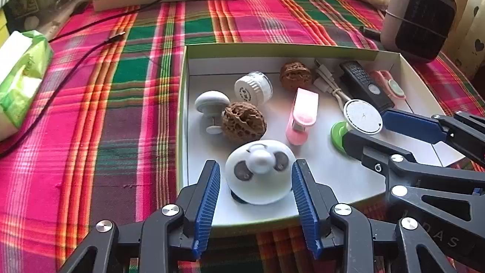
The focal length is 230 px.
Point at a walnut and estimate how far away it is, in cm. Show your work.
Position in the image: (243, 122)
Edges: (222, 122), (265, 122)
Span in the image = 265 - 222 = 43 px
True span ≈ 3.0 cm
Depth = focal length · true span / span in the image = 230 · 3.0 / 43 = 16.0 cm
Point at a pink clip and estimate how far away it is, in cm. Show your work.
Position in the image: (303, 115)
Edges: (290, 114), (315, 121)
Span in the image = √((315 - 290)² + (121 - 114)²) = 26 px
True span ≈ 1.9 cm
Depth = focal length · true span / span in the image = 230 · 1.9 / 26 = 16.8 cm
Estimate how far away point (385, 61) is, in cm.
23.4
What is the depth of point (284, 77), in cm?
19.6
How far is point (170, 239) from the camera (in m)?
0.066
